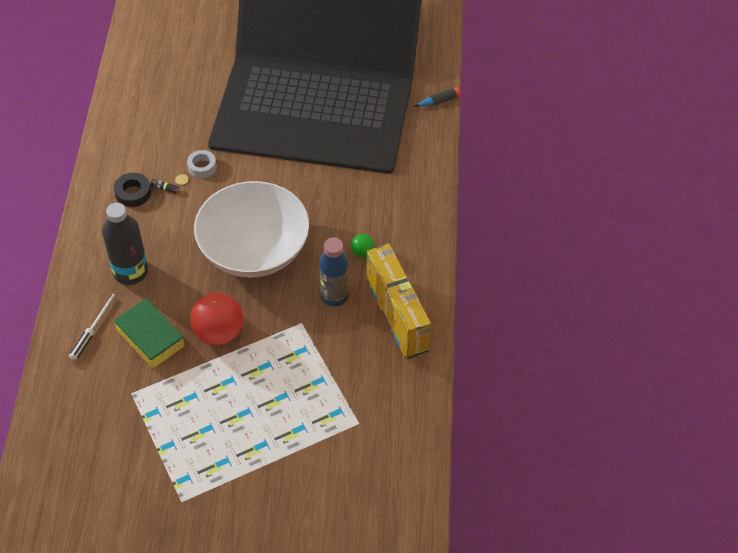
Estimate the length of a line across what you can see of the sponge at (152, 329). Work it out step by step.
Physical size ≈ 7.0 cm
Endpoints: (133, 347), (165, 318)
Size in pixels = √((165 - 133)² + (347 - 318)²) = 43 px
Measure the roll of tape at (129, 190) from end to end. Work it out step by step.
Physical size ≈ 6.1 cm
Endpoints: (115, 194), (149, 185)
Size in pixels = √((149 - 115)² + (194 - 185)²) = 35 px
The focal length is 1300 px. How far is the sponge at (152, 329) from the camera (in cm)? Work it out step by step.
Depth = focal length · physical size / size in pixels = 1300 · 7.0 / 43 = 211.6 cm
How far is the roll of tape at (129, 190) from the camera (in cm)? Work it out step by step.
Depth = focal length · physical size / size in pixels = 1300 · 6.1 / 35 = 226.6 cm
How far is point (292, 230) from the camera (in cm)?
221.1
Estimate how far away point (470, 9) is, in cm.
361.2
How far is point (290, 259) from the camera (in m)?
2.129
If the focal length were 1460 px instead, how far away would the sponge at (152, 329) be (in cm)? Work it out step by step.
Depth = focal length · physical size / size in pixels = 1460 · 7.0 / 43 = 237.7 cm
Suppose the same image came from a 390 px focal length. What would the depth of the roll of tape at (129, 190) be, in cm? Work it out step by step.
Depth = focal length · physical size / size in pixels = 390 · 6.1 / 35 = 68.0 cm
